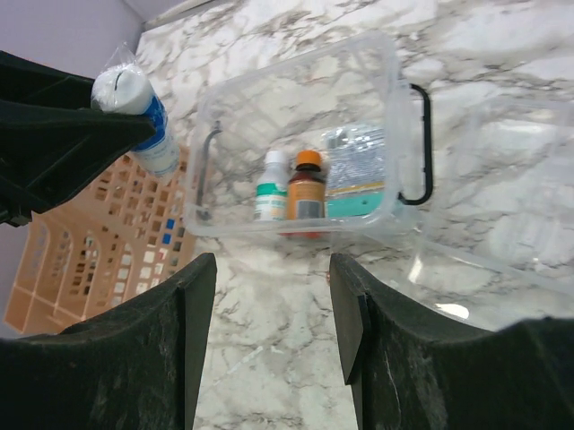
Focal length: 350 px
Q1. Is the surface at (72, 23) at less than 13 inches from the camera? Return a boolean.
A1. False

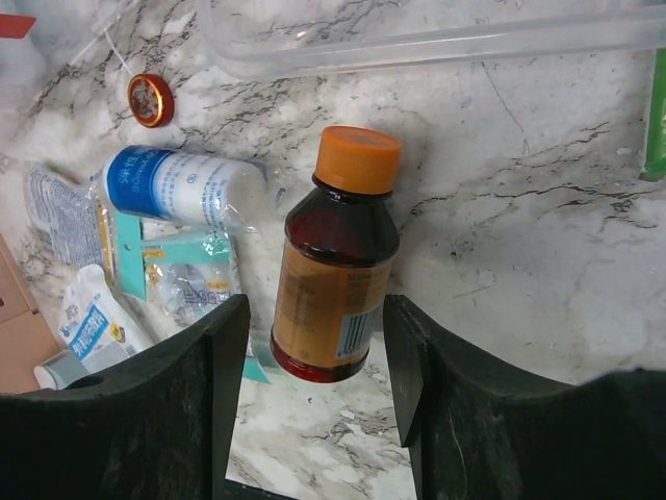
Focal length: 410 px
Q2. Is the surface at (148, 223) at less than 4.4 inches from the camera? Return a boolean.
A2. False

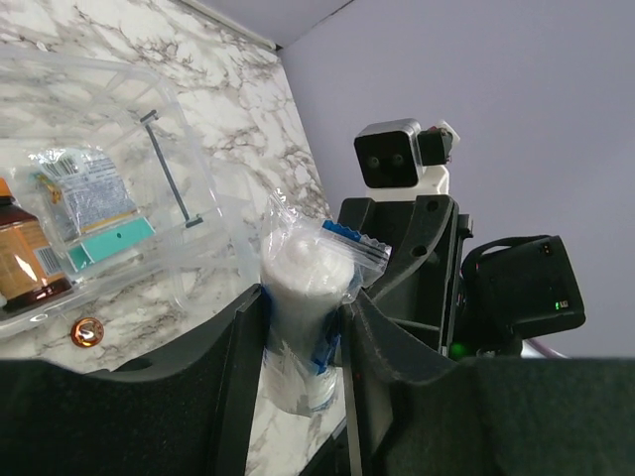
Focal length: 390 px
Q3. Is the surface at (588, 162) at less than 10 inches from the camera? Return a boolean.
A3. False

